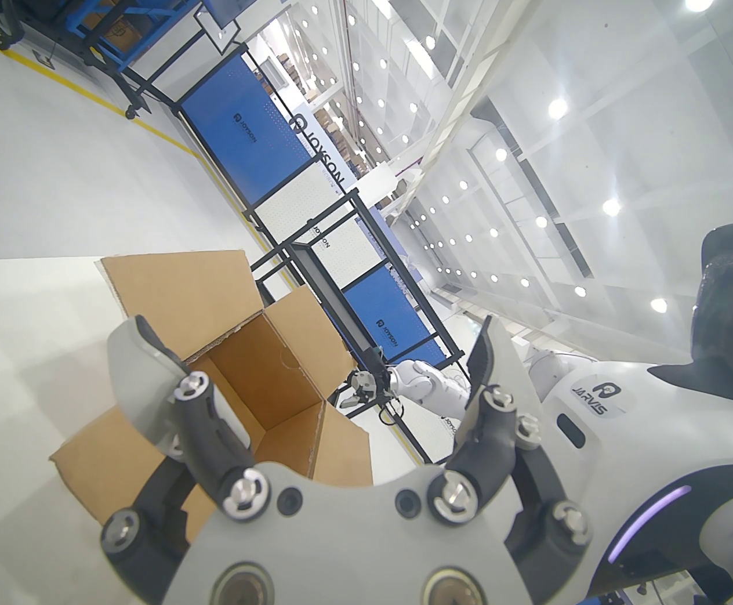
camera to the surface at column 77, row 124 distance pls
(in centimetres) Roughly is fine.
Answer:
About 142 centimetres
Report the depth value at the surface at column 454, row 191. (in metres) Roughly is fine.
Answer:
About 6.39 metres
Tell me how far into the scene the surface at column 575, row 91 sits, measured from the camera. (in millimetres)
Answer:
About 3773 millimetres
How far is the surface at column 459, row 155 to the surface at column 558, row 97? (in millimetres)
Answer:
About 2092 millimetres
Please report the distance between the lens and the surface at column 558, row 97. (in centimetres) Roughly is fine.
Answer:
About 397 centimetres
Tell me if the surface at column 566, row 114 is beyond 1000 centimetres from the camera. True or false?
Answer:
False
